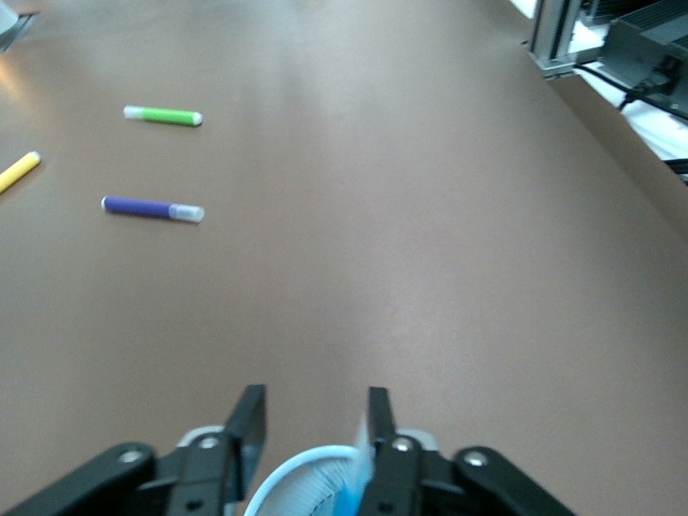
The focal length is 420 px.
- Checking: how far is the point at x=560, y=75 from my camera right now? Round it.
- 52 cm
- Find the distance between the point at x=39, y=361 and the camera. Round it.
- 37 cm
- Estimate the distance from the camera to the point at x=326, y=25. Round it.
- 70 cm
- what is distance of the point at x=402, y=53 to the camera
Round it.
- 61 cm
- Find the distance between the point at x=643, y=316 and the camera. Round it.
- 32 cm
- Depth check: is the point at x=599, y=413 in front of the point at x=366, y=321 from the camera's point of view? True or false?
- true
